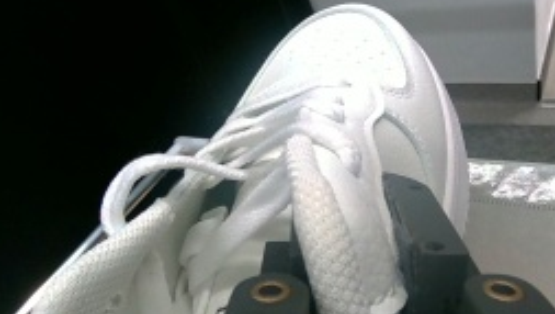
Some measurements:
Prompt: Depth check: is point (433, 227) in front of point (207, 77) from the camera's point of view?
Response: yes

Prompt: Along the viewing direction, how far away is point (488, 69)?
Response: 1.54 m

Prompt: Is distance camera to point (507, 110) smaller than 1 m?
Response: no

